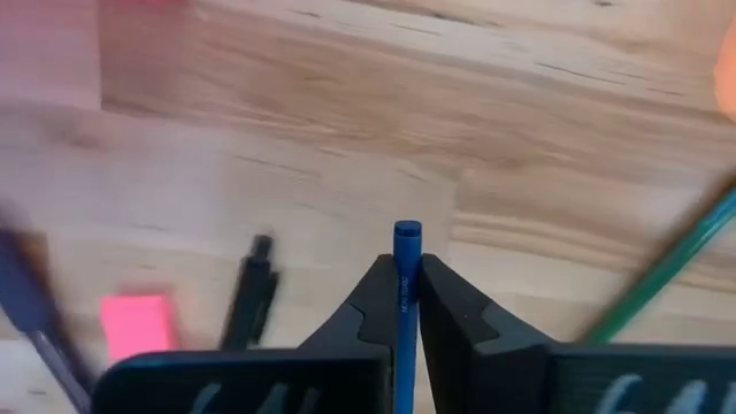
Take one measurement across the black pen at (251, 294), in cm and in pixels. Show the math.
True size ≈ 1.3 cm
Endpoints: (235, 290), (272, 300)
Size in pixels = √((272 − 235)² + (300 − 290)²) = 38 px
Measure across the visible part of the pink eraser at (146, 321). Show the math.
True size ≈ 2.7 cm
Endpoints: (103, 331), (175, 315)
Size in pixels = √((175 − 103)² + (331 − 315)²) = 74 px
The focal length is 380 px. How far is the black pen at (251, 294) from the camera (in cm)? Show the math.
Depth = focal length × true size ÷ size in pixels = 380 × 1.3 ÷ 38 = 13.0 cm
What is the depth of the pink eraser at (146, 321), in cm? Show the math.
Depth = focal length × true size ÷ size in pixels = 380 × 2.7 ÷ 74 = 13.9 cm
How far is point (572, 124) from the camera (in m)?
0.125
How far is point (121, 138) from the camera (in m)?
0.119
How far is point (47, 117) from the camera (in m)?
0.116
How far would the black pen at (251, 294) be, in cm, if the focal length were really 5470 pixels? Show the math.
Depth = focal length × true size ÷ size in pixels = 5470 × 1.3 ÷ 38 = 187.1 cm
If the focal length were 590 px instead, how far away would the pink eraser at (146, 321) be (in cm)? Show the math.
Depth = focal length × true size ÷ size in pixels = 590 × 2.7 ÷ 74 = 21.5 cm
